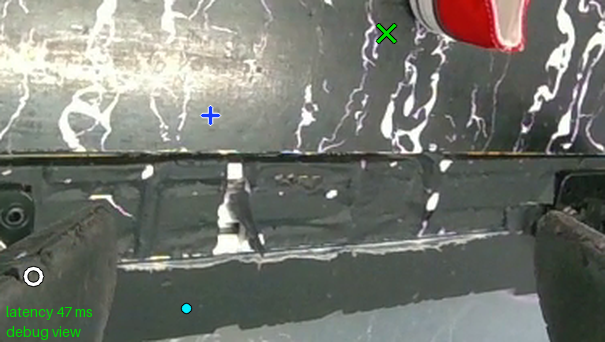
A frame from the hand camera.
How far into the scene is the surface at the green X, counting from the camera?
About 44.4 cm.
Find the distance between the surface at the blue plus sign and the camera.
About 40.8 cm.
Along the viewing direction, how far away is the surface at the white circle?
About 11.0 cm.
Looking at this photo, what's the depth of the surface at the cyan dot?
About 44.9 cm.
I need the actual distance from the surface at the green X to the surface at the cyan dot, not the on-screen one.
About 21.7 cm.
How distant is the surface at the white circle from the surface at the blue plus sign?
About 30.2 cm.
